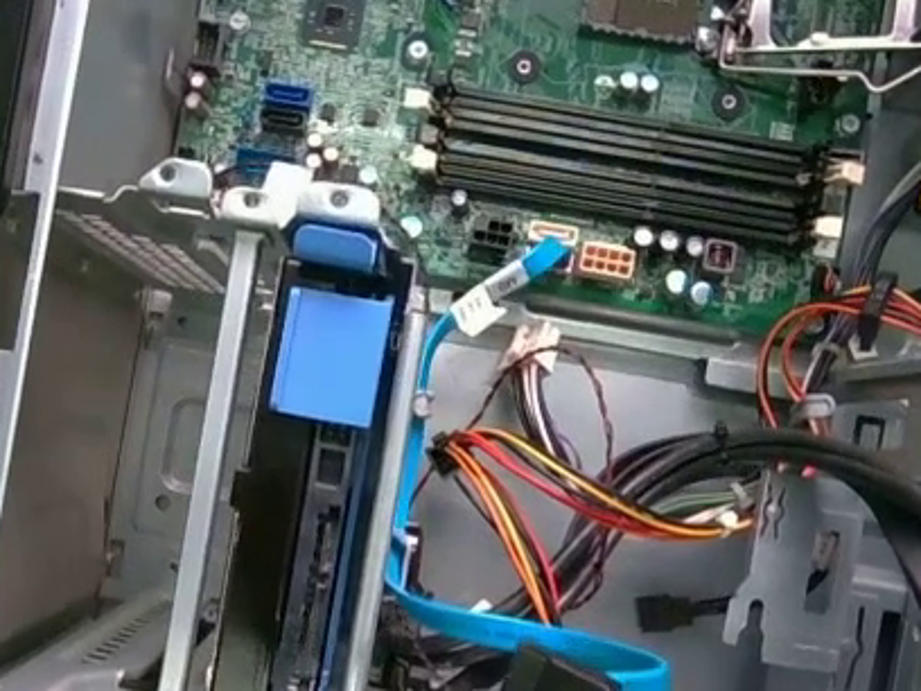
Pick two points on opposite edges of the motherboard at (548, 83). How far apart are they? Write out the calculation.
Actual size: about 24.8 cm
Edges: (194, 51), (866, 113)
Apparent size = sqrt((866 - 194)^2 + (113 - 51)^2) = 675 px
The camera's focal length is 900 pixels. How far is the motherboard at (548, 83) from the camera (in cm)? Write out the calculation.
Depth = focal length * actual size / apparent size = 900 * 24.8 / 675 = 33.1 cm
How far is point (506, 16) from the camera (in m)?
0.329
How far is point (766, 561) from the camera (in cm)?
28.5
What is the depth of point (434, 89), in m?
0.313
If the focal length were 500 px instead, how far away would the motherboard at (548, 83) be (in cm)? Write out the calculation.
Depth = focal length * actual size / apparent size = 500 * 24.8 / 675 = 18.4 cm
